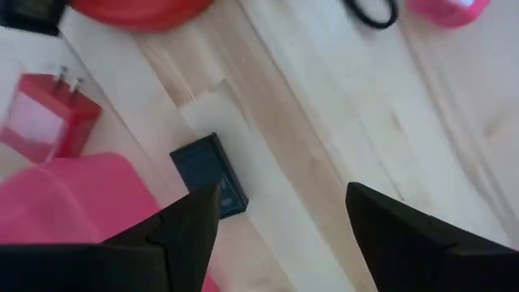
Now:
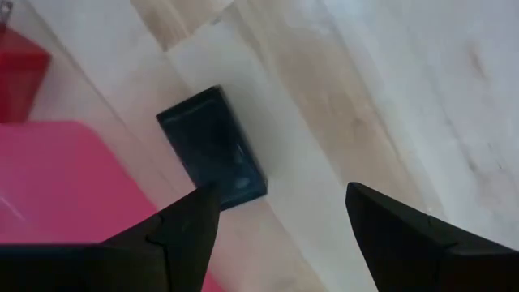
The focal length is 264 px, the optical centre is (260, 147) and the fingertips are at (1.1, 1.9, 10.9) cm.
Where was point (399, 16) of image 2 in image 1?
[339, 89]
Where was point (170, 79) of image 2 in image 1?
[181, 128]
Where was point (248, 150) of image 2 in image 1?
[233, 178]
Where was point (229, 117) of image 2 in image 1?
[221, 155]
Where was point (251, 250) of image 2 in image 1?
[235, 253]
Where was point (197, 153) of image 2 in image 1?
[197, 180]
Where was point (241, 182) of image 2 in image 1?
[225, 201]
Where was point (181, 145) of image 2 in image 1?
[186, 174]
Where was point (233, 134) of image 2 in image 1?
[222, 167]
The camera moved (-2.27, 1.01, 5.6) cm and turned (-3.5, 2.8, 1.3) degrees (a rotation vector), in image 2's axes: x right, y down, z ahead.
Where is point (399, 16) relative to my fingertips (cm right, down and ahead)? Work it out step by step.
Same point in image 1: (339, 89)
Lens distortion: small
Without the rotation = (339, 89) rotated by (3.5, -2.8, -1.3) degrees = (325, 71)
Parallax in x = 325 - 399 = -74 px
Pixels from centre = 325 - 260 = 65 px
Depth = (focal length × move right - pixels from centre × move ahead) / parallax = (264 × (-2.27) - 65 × 5.6) / (-74) = (-599.28 - 364) / (-74) = -963.28 / (-74) = 13.0 cm
Right of the camera = (x - centre x) × depth / focal length = (399 - 260) × 13.0 / 264 = 6.8 cm
Down from the camera = (y - centre y) × depth / focal length = (16 - 147) × 13.0 / 264 = -6.5 cm
From the fingertips = (right, down, depth) - fingertips = (6.8, -6.5, 13.0) - (1.1, 1.9, 10.9) = (5.7, -8.4, 2.1) cm
Between the fingers? no
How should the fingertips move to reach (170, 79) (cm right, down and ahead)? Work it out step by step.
Same point in image 1: (181, 128)
Lens distortion: small
Without the rotation = (181, 128) rotated by (3.5, -2.8, -1.3) degrees = (166, 113)
Parallax in y = 113 - 79 = 34 px
Pixels from centre = 113 - 147 = -34 px
Depth = (focal length × move down - pixels from centre × move ahead) / parallax = (264 × 1.01 - (-34) × 5.6) / 34 = (266.64 - (-190.4)) / 34 = 457.04 / 34 = 13.4 cm
Right of the camera = (x - centre x) × depth / focal length = (170 - 260) × 13.4 / 264 = -4.6 cm
Down from the camera = (y - centre y) × depth / focal length = (79 - 147) × 13.4 / 264 = -3.5 cm
From the fingertips = (right, down, depth) - fingertips = (-4.6, -3.5, 13.4) - (1.1, 1.9, 10.9) = (-5.7, -5.4, 2.5) cm
Between the fingers? no
